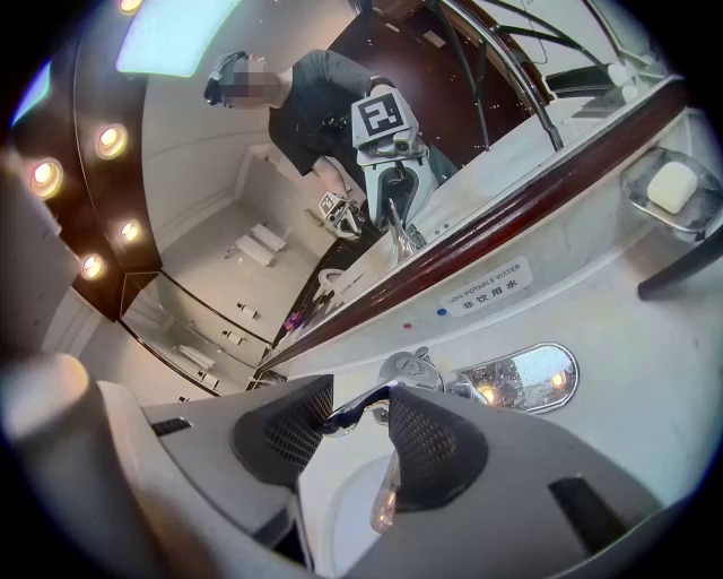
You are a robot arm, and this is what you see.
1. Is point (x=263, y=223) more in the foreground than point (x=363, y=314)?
Nope.
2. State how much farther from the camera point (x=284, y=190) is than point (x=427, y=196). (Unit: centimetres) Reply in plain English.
Looks like 119.4 cm.
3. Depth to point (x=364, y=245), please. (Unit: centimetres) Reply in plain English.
Roughly 179.4 cm.
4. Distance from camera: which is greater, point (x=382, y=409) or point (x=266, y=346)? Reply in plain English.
Point (x=266, y=346) lies farther out.
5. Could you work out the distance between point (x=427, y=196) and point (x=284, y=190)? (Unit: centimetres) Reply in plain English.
Estimated: 172.2 cm.
